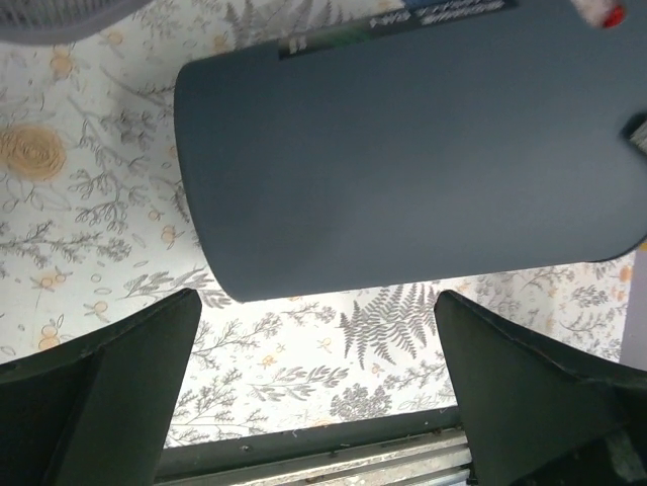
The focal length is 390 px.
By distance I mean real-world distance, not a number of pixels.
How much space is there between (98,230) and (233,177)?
159 millimetres

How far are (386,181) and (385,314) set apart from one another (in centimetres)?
26.3

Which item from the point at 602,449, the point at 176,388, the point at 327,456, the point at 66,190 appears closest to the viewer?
the point at 602,449

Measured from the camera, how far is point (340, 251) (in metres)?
0.21

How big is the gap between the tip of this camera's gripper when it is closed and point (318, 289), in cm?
9.0

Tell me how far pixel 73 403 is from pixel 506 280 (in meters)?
0.54

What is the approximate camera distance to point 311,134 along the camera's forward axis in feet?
0.64

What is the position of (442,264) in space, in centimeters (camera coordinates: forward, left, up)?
(22.1, -6.5, -0.9)

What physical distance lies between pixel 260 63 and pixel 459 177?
0.12m

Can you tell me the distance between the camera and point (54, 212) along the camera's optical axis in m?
0.28

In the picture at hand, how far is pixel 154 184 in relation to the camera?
1.027 feet

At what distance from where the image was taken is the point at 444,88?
7.36 inches

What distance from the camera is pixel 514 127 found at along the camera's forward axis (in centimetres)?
18.6

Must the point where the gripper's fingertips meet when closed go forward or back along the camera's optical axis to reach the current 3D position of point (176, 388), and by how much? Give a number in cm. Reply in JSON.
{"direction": "back", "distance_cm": 2.1}

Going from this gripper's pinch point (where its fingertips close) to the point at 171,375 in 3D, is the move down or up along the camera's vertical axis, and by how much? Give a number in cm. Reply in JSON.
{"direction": "down", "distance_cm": 2.1}

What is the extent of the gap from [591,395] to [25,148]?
1.121 ft

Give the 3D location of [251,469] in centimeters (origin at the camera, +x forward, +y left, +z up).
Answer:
(38.1, 7.3, -21.5)

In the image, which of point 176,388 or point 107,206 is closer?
point 176,388

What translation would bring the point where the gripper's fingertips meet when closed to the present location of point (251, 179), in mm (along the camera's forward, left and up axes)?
(54, 35, 54)

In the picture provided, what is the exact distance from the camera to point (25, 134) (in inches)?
10.68

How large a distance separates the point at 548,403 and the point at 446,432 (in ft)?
1.64

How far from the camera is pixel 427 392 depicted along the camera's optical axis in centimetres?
47.6

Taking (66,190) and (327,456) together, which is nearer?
(66,190)

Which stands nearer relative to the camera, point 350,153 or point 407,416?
point 350,153

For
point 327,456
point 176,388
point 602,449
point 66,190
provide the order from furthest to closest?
1. point 327,456
2. point 66,190
3. point 176,388
4. point 602,449

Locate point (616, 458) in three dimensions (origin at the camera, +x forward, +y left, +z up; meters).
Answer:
(0.062, -0.046, -0.033)

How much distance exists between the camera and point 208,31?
32.0 centimetres
